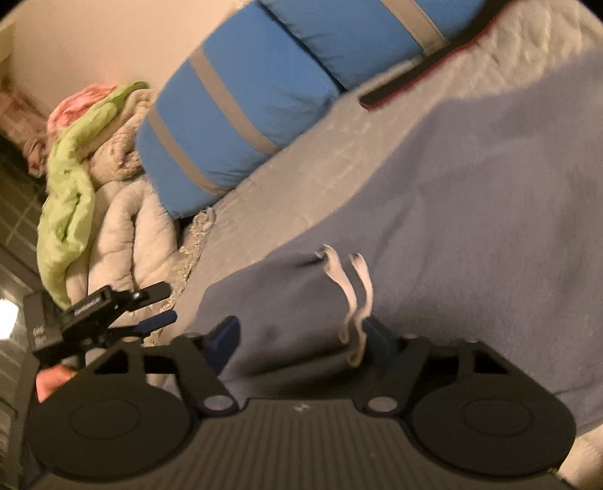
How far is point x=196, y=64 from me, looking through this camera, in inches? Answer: 19.8 in.
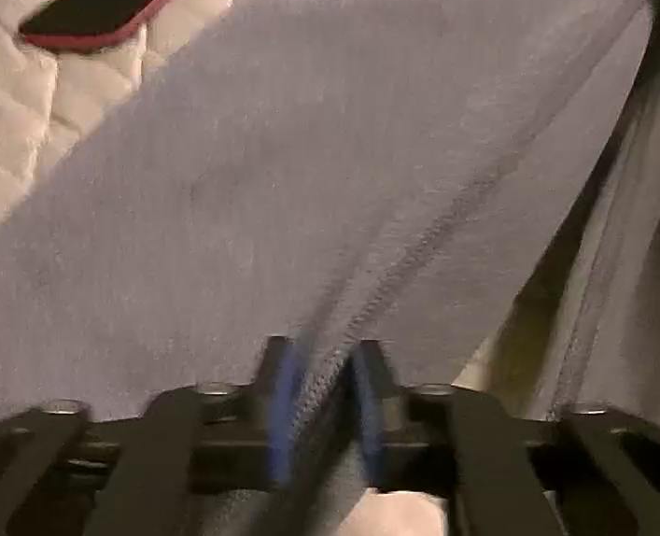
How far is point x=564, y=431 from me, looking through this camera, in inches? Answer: 3.6 in.
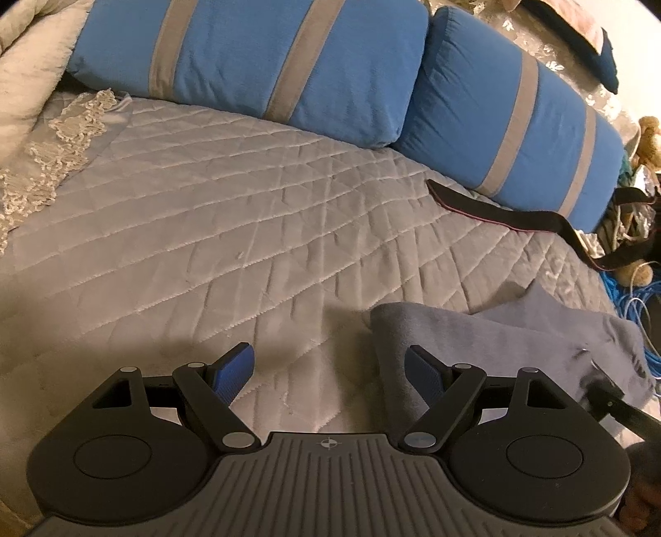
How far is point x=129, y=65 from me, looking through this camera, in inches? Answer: 12.7 in.
